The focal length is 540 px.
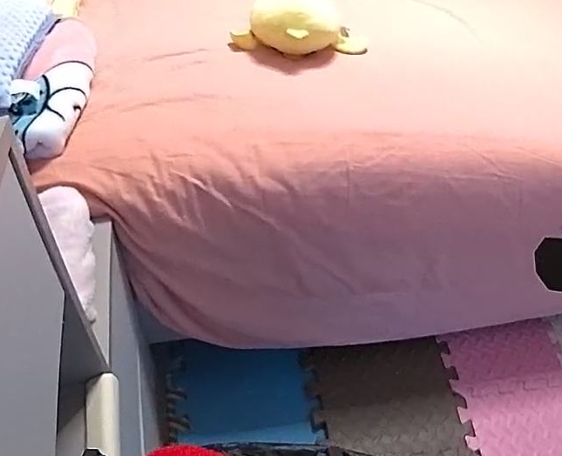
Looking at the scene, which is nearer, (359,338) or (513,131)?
(513,131)

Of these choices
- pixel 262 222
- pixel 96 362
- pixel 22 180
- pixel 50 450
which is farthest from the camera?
pixel 262 222

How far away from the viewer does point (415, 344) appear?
3.589ft

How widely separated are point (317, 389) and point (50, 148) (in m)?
0.657

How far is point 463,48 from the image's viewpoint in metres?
1.142

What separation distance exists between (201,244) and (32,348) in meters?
0.476

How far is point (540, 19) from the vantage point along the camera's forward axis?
1377 mm

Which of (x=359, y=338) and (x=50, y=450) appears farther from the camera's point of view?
(x=359, y=338)

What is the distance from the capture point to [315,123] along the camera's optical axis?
0.865 m

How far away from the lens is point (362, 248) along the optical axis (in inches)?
34.34

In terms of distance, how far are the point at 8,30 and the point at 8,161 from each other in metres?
0.692

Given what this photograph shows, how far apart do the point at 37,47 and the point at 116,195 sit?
401 mm

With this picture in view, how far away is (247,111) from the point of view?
88.1 centimetres

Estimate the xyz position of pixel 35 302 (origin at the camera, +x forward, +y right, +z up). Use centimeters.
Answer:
(35.8, -17.6, -4.9)

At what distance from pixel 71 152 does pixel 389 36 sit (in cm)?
74.6

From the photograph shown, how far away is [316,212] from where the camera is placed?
0.816m

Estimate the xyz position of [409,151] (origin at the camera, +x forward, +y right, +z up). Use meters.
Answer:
(0.840, 0.203, 0.126)

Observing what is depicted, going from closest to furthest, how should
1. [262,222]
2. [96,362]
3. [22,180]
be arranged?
1. [22,180]
2. [96,362]
3. [262,222]

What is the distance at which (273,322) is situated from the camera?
93.4cm

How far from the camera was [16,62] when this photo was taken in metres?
0.806

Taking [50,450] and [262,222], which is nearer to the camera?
[50,450]

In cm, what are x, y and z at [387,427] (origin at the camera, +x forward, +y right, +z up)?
(95.2, 20.7, -36.6)

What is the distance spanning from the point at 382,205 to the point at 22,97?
59.0 centimetres
